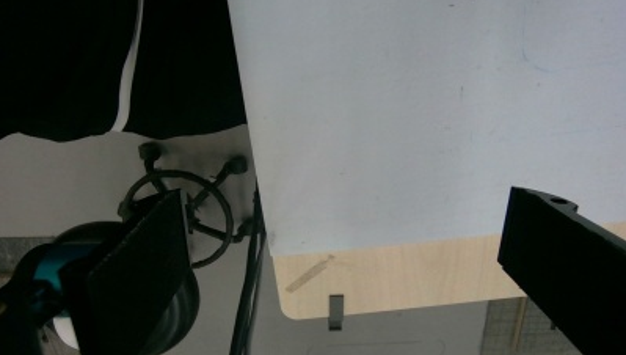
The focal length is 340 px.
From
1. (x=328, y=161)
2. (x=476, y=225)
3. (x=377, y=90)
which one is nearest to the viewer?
(x=377, y=90)

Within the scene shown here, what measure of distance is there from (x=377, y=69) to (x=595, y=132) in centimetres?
26.5

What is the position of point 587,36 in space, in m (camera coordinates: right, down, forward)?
(0.288, -0.148, 0.363)

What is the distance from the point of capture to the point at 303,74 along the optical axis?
0.37 metres

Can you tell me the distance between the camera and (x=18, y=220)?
1.17 m

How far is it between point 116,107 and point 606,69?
592 millimetres

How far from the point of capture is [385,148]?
0.40 metres

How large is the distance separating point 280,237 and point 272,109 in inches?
6.38

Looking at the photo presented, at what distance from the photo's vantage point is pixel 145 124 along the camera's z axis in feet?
1.71

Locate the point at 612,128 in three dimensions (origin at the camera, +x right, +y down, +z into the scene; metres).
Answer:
(0.343, -0.057, 0.395)

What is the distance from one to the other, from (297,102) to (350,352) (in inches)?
50.36

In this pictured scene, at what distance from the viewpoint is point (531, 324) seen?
1.33m

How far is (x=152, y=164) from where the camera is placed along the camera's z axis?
40.91 inches

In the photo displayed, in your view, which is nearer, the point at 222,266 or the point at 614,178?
the point at 614,178

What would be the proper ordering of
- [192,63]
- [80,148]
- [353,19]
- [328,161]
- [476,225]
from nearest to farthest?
[353,19]
[328,161]
[476,225]
[192,63]
[80,148]

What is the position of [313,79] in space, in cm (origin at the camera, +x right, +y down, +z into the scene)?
(0.0, -10.6, 36.9)

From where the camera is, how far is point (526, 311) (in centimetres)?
131.4

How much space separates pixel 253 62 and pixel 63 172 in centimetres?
108.6

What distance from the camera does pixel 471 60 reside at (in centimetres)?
36.7

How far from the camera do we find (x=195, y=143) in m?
1.09

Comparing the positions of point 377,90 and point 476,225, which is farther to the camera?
point 476,225

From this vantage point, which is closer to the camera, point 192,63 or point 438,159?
point 438,159

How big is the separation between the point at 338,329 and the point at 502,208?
0.958 ft
